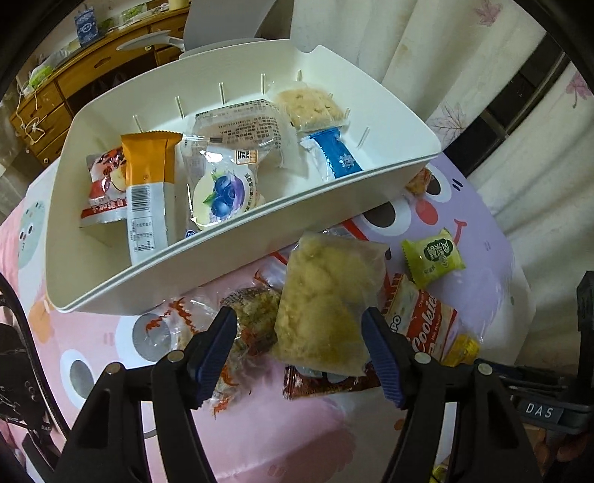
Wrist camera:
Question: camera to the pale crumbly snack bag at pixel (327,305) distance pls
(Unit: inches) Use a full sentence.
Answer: The pale crumbly snack bag at pixel (327,305) sits 5.1 in from the camera.

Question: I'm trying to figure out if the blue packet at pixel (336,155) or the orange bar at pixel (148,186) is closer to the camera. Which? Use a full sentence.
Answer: Between the blue packet at pixel (336,155) and the orange bar at pixel (148,186), the one that comes first in depth is the orange bar.

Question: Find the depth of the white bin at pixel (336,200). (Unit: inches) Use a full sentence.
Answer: The white bin at pixel (336,200) lies at roughly 5.7 in from the camera.

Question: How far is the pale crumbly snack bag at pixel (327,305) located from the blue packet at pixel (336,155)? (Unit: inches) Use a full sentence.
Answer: Between the pale crumbly snack bag at pixel (327,305) and the blue packet at pixel (336,155), the distance is 6.1 in.

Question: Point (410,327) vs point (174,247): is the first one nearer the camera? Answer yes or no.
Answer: No.

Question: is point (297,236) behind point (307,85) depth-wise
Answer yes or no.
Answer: No.

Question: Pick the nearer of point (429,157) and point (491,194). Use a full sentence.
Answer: Looking at point (429,157) and point (491,194), what sits nearer the lens is point (429,157).

